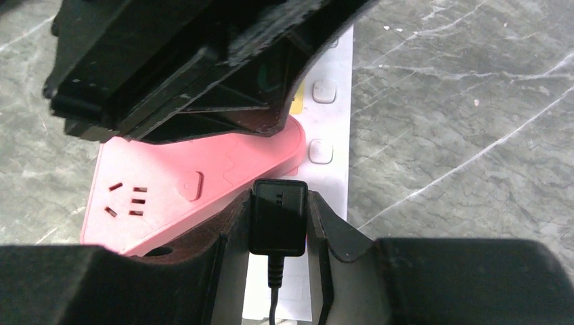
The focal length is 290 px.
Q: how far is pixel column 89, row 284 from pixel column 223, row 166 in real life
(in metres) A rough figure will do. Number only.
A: 0.13
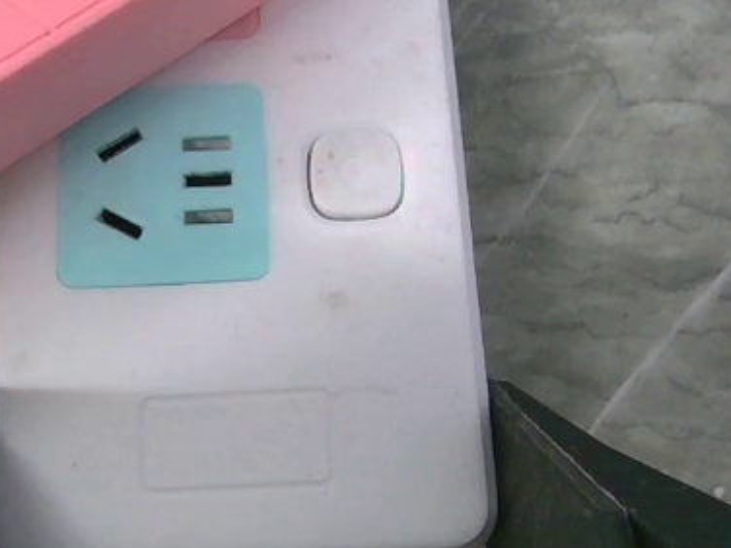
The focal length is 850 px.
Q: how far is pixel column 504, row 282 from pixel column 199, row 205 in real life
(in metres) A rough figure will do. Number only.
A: 0.08
